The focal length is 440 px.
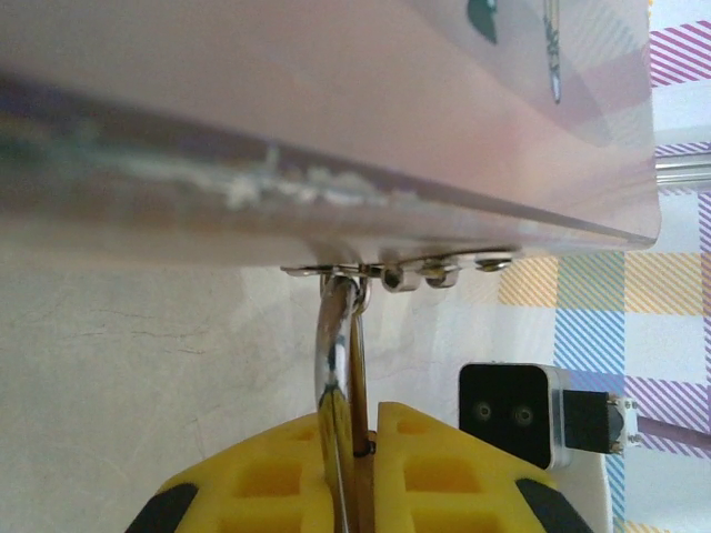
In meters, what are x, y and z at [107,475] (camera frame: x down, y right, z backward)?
(0.060, -0.070, -0.124)

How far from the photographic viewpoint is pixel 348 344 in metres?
0.070

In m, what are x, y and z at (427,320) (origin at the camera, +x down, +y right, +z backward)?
(0.043, 0.065, -0.362)

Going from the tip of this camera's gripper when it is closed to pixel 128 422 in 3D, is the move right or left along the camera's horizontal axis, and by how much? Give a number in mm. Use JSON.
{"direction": "left", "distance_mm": 67}

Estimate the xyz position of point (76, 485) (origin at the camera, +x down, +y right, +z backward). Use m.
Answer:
(0.059, -0.074, -0.117)

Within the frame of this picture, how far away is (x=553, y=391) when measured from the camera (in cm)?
17.5

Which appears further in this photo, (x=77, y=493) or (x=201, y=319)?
(x=201, y=319)

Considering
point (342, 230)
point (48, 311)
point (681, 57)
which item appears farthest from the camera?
point (681, 57)

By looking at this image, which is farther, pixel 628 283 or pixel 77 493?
pixel 628 283

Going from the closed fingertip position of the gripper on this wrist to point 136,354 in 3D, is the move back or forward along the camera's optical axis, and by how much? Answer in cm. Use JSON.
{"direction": "forward", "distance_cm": 3.8}

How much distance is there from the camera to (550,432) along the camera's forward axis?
6.71 inches

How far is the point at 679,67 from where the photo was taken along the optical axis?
470mm

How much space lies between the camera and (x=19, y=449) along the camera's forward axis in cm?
10.5

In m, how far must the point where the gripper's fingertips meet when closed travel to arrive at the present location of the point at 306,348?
0.120

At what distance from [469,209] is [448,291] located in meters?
0.361

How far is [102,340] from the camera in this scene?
0.122 meters

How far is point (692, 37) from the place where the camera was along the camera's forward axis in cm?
43.3

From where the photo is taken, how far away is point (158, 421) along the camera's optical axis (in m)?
0.139

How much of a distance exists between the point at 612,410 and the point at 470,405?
0.180 feet

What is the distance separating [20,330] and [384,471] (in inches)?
3.73

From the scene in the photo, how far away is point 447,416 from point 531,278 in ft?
1.126

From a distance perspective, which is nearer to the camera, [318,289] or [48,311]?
[48,311]

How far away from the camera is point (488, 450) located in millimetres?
71

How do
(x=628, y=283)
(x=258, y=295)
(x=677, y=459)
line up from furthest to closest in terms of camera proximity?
(x=628, y=283)
(x=677, y=459)
(x=258, y=295)

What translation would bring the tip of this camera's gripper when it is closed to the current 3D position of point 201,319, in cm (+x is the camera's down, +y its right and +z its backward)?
(-1.7, -5.3, -6.0)

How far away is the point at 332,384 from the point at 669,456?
0.650m

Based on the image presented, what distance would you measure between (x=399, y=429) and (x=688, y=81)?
0.601 m
